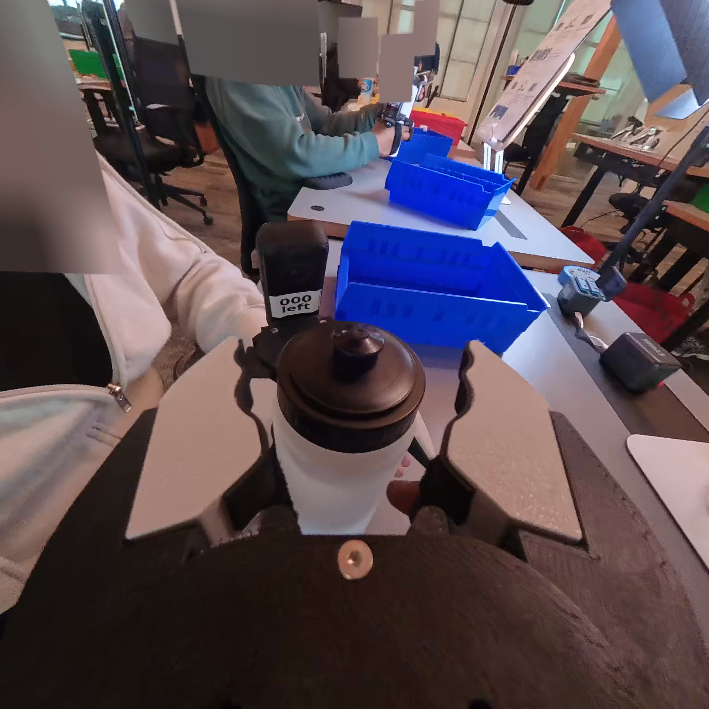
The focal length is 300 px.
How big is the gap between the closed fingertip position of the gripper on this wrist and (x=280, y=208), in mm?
988

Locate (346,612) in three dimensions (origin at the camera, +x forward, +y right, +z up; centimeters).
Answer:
(4.4, -0.1, -3.8)

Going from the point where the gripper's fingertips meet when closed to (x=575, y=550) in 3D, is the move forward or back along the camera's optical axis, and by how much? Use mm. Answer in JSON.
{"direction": "back", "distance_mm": 89}

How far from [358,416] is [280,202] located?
1.018 meters

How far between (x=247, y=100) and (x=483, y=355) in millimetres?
931

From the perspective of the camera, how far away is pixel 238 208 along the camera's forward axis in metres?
2.593

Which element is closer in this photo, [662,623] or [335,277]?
[662,623]

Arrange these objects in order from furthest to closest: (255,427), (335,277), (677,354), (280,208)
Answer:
(677,354) > (280,208) > (335,277) > (255,427)

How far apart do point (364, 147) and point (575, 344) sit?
2.466 ft

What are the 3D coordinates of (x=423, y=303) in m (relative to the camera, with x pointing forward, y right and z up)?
(0.405, 0.094, 0.069)

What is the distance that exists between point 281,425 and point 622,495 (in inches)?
4.45

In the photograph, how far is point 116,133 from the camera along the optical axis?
2.026 metres

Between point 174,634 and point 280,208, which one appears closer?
point 174,634

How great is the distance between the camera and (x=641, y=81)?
68.8 cm

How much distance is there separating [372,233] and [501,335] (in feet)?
0.934

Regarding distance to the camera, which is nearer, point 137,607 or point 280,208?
point 137,607

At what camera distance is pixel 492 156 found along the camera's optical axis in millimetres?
1066

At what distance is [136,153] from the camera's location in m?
0.727

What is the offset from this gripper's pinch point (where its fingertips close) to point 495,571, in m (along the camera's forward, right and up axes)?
(-0.096, 0.025, -0.044)

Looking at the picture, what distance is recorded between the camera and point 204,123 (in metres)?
2.982

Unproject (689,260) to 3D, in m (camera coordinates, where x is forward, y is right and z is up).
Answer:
(1.771, 1.994, 0.557)

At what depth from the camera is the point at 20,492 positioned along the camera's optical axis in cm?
20.8

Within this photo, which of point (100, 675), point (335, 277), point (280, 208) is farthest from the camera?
point (280, 208)

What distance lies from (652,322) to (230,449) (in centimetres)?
223.7

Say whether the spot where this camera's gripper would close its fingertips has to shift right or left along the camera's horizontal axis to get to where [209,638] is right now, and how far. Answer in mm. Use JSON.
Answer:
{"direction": "left", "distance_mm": 19}

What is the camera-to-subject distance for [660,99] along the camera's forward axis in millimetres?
685

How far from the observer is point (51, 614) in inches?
1.83
